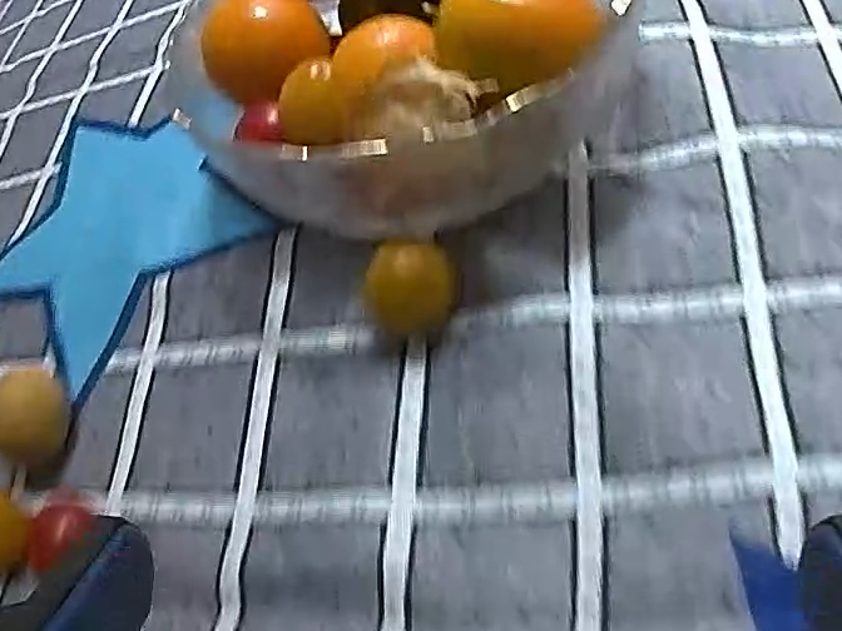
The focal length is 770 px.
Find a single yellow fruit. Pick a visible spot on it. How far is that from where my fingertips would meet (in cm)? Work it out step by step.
Where the fingertips would meet: pixel (478, 516), depth: about 12.9 cm
Single yellow fruit: pixel (410, 287), depth: about 16.7 cm
Forward = object depth - fingertip depth = 16.7 - 12.9 = 3.8 cm
Right of the fingertips: about -1.4 cm
Down from the fingertips: about -4.0 cm
Straight-line distance = sqrt(forward^2 + right^2 + down^2) = sqrt(3.8^2 + (-1.4)^2 + (-4.0)^2) = 5.7 cm
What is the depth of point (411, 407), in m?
0.169
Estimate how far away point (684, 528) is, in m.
0.140
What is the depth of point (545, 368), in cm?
16.5
